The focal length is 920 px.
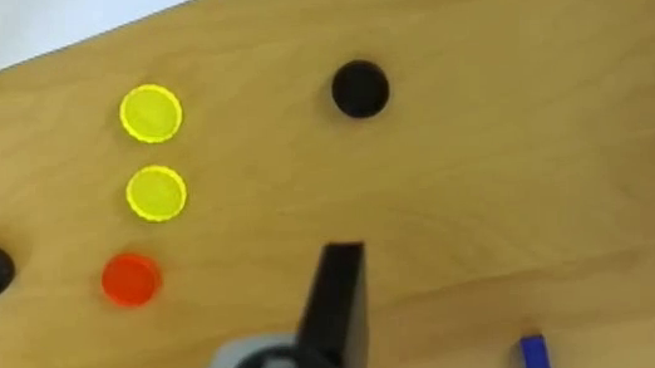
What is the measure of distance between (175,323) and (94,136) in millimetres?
125

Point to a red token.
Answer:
[132,279]

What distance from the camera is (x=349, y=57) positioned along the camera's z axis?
1.666ft

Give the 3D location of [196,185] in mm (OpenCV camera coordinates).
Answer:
(-74, 0, 542)

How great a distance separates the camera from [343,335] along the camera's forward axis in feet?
0.418

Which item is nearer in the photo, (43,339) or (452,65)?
(452,65)

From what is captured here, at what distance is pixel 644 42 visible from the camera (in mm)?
496

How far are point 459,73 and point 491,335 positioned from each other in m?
0.172

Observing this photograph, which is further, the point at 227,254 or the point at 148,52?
the point at 227,254

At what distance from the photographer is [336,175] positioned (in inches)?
21.06

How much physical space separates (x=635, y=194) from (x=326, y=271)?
0.431 m

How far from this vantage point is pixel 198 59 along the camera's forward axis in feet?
1.682

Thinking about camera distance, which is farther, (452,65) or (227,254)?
(227,254)

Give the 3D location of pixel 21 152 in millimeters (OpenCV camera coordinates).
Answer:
(-168, -18, 538)

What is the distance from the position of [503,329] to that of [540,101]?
0.150 metres

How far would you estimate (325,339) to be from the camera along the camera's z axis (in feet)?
0.418

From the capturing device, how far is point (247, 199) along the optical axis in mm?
544

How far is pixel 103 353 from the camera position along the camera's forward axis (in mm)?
586
